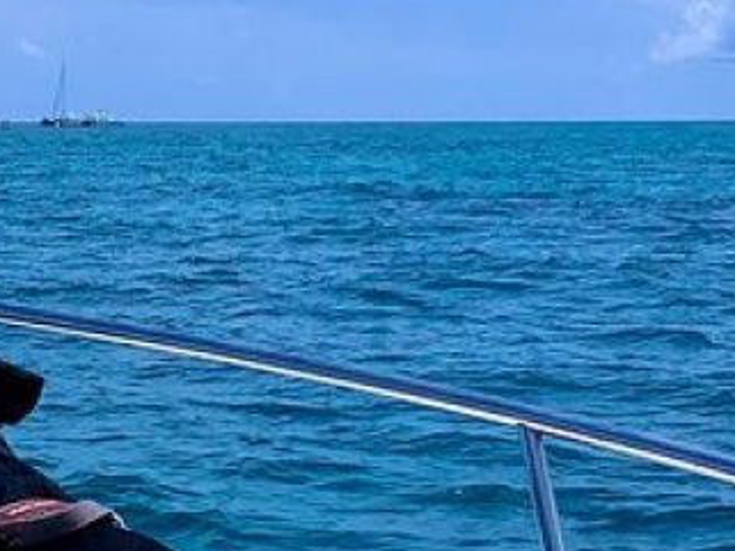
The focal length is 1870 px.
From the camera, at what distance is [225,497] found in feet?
33.4

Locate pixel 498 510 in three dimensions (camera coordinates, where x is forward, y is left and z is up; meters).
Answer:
(9.98, -0.67, -1.23)

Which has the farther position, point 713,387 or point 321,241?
point 321,241

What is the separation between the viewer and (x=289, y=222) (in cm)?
3853

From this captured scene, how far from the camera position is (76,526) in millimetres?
2706

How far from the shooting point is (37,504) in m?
2.79

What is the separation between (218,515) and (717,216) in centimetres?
3407

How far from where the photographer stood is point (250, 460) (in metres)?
11.0

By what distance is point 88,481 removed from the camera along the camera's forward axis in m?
10.1

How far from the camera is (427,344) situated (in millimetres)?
18990

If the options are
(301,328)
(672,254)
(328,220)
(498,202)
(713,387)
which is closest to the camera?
(713,387)

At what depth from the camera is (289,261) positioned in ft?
93.0

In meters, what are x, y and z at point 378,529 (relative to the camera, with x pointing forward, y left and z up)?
(9.64, -0.05, -1.29)

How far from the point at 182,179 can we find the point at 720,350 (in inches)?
1768

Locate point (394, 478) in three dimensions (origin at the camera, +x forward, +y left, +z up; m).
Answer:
(10.66, -0.15, -1.14)

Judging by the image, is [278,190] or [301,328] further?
[278,190]

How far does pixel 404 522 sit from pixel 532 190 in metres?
45.6

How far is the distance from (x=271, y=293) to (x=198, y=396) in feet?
32.9

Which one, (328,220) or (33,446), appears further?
(328,220)

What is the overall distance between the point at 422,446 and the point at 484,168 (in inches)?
2534

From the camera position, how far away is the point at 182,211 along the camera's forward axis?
140 ft

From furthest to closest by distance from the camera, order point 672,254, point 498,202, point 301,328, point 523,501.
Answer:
point 498,202
point 672,254
point 301,328
point 523,501

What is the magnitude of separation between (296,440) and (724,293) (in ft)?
45.6
